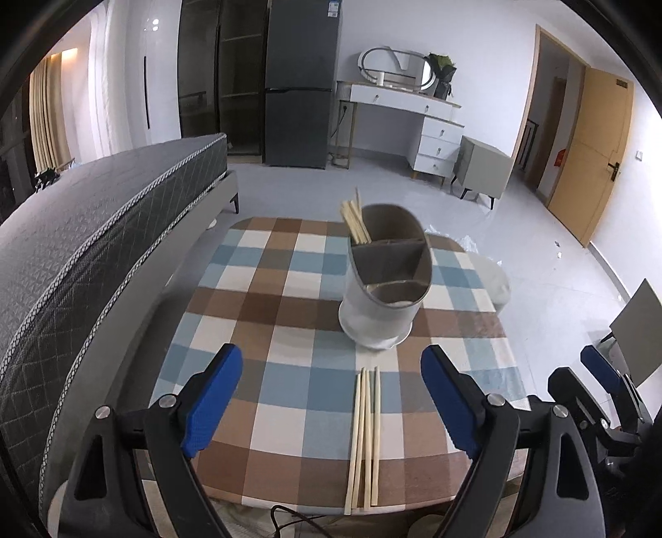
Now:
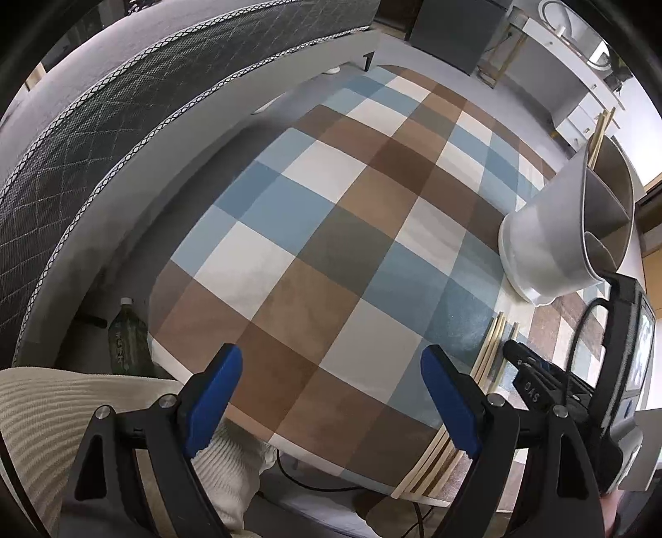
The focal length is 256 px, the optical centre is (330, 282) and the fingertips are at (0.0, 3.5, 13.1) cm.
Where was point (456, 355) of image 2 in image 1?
[336, 410]
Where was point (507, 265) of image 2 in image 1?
[351, 336]
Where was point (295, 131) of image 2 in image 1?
[188, 314]
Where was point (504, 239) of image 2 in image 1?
[342, 320]
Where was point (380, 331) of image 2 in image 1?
[277, 417]
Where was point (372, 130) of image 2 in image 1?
[234, 292]
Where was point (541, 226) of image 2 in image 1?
[350, 302]
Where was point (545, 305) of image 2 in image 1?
[402, 341]
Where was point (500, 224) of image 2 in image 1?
[338, 311]
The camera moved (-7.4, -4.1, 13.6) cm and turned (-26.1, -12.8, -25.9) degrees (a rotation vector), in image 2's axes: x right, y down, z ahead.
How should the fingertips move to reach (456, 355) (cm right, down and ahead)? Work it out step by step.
Match in image 1: (336, 410)
Lens distortion: too large to triangulate
Depth by eye ≈ 20.3 cm
Right of the camera ≈ 11.3 cm
Down from the camera ≈ 6.5 cm
Offset = (right, down, depth) - fingertips = (11.3, 6.5, 20.3) - (0.0, 3.5, 13.1) = (11.3, 3.0, 7.2) cm
Is that point where the fingertips would close? no
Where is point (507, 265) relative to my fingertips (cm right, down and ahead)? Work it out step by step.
Match in image 1: (351, 336)
Lens distortion: too large to triangulate
Depth by eye ≈ 22.0 cm
Right of the camera ≈ 18.4 cm
Down from the camera ≈ -1.8 cm
Offset = (right, down, depth) - fingertips = (18.4, -1.8, 22.0) - (0.0, 3.5, 13.1) = (18.4, -5.3, 8.9) cm
Is that point where the fingertips would close? no
